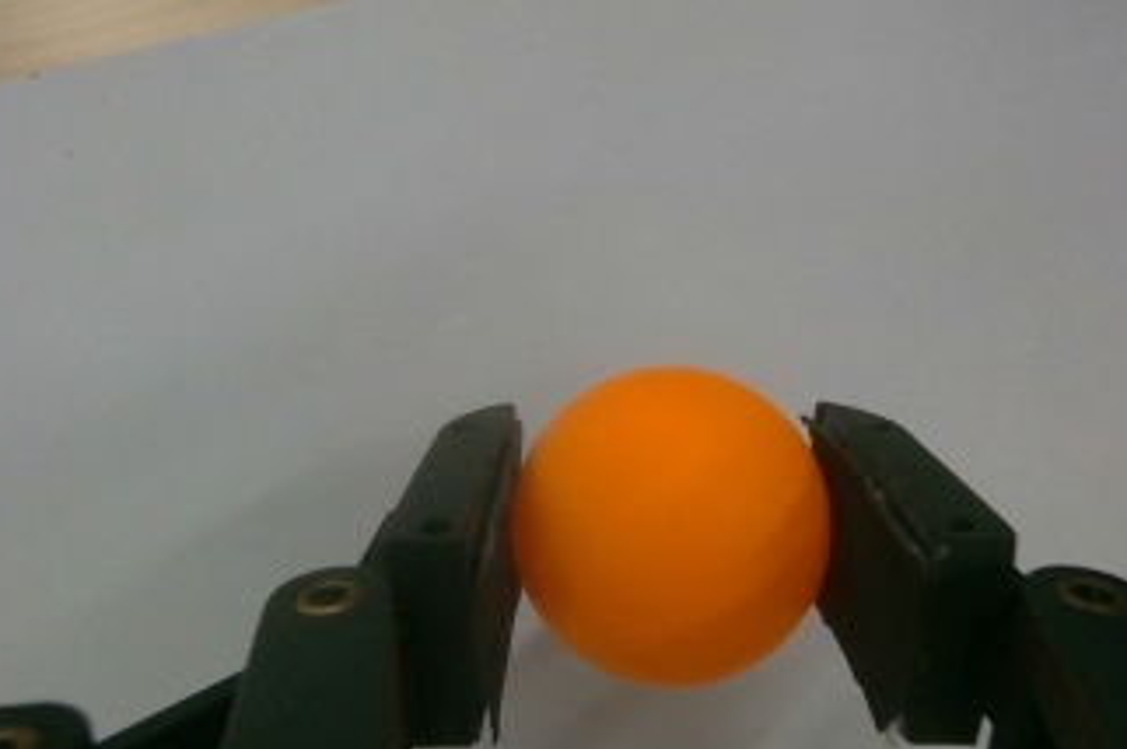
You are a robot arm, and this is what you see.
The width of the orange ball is 3.5cm.
